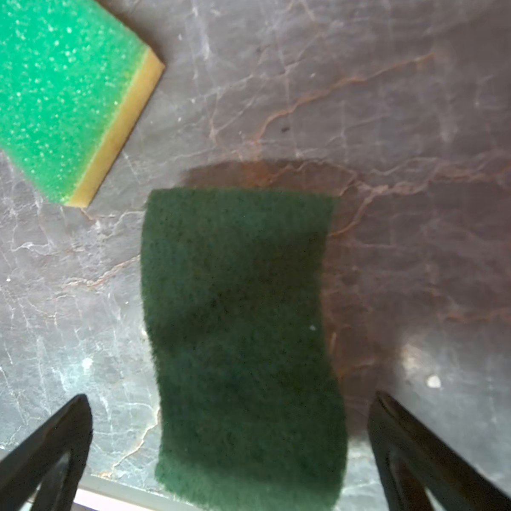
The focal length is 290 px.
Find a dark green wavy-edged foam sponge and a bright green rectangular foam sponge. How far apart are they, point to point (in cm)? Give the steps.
Dark green wavy-edged foam sponge: at (252, 410), depth ≈ 10.1 cm
Bright green rectangular foam sponge: at (42, 68), depth ≈ 11.1 cm
Difference in the image plane ≈ 14.3 cm
Depth difference = 11.1 - 10.1 = 1.0 cm
Distance = sqrt(difference in the image plane^2 + depth difference^2) = sqrt(14.3^2 + 1.0^2) = 14.3 cm
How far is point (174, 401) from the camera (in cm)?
11.0
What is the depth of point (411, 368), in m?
0.108
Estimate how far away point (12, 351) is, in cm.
15.9
